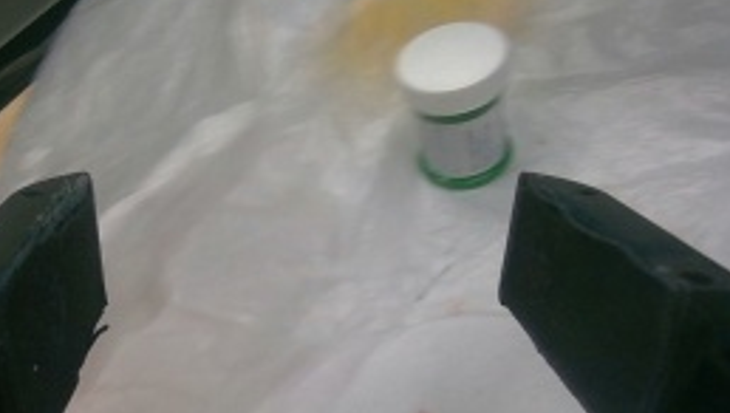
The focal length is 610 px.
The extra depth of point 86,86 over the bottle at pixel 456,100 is 0.160 m.
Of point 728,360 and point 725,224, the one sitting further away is point 725,224.
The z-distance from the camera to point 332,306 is 0.242 m.
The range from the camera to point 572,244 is 0.097 m.
